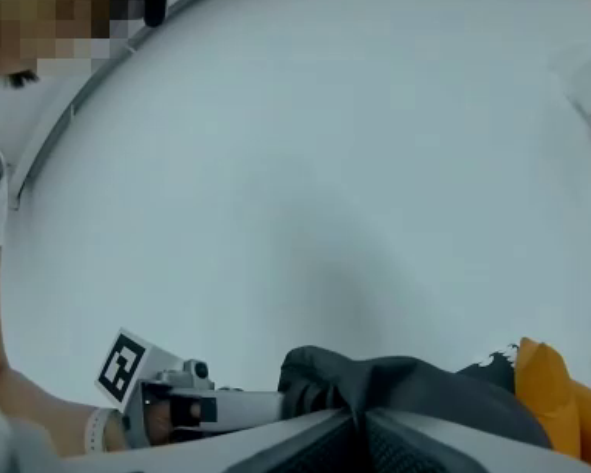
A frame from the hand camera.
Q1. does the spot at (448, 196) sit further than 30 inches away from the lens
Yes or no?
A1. No.

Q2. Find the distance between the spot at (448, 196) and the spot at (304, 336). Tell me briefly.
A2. Looks like 21.3 inches.

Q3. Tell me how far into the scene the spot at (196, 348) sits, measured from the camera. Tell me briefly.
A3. Around 28.2 inches.

